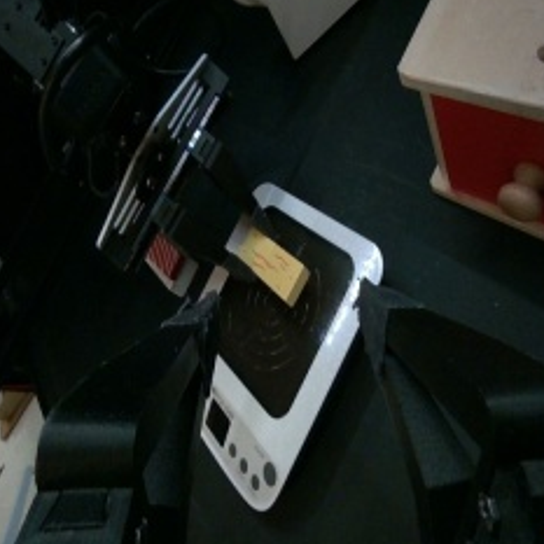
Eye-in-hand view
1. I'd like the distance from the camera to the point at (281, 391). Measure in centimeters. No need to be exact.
29 cm.
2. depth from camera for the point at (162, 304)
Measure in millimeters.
470 mm.
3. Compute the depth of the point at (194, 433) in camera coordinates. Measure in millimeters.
114 mm.
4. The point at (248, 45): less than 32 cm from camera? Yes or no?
No.
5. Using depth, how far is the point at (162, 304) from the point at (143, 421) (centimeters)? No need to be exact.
41 cm.
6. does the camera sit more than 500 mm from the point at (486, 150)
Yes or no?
No.
